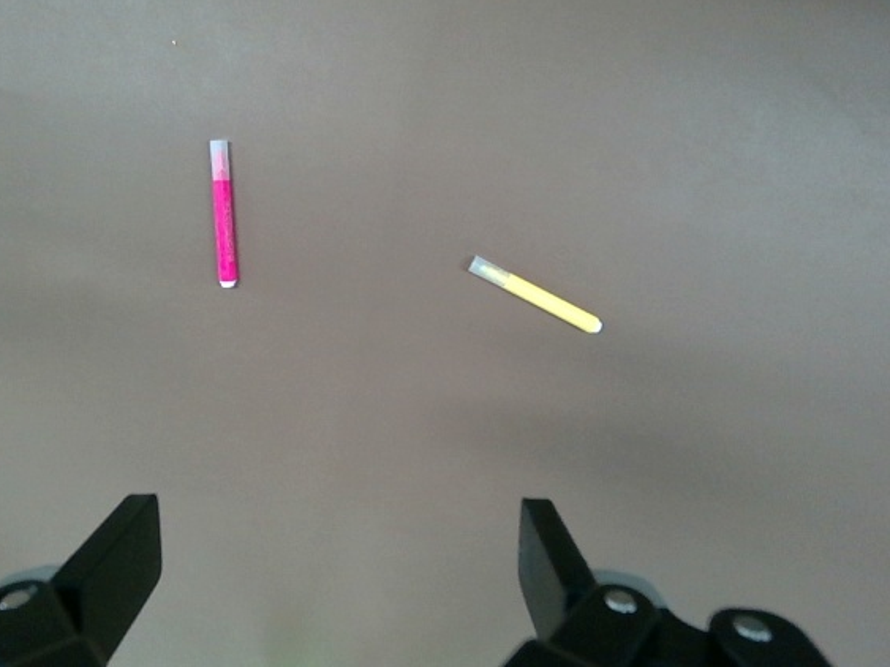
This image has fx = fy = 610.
- gripper translation to the yellow pen at 536,297: 14.9 centimeters right, 0.7 centimeters up, 39.5 centimeters forward
- the magenta-pink pen at 222,215 left/right of gripper: left
- measured depth of the magenta-pink pen at 222,215: 55.1 centimeters
